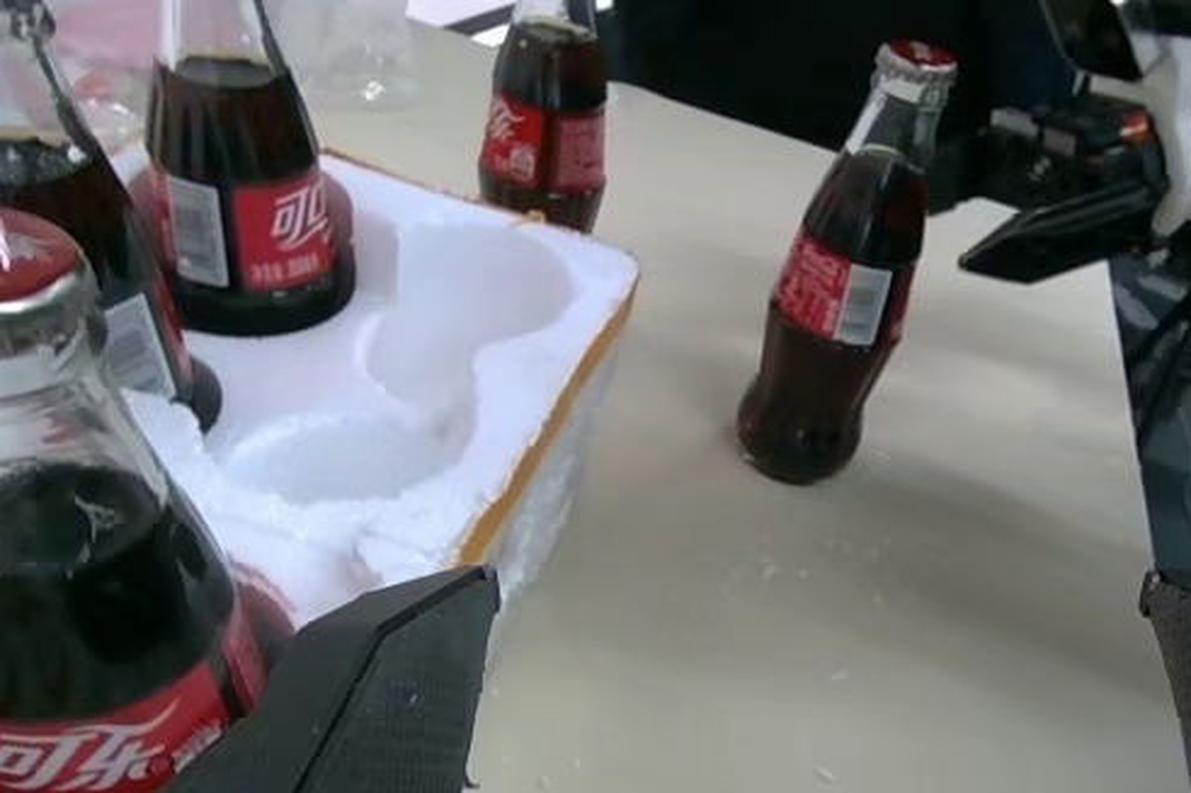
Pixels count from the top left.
Q1. Check whether the bottle at (x=840, y=294) measures more than 20 millimeters from side to side.
A1. yep

Q2. Estimate the actual length of the bottle at (x=840, y=294). Roughly is fine.
A2. around 173 millimeters

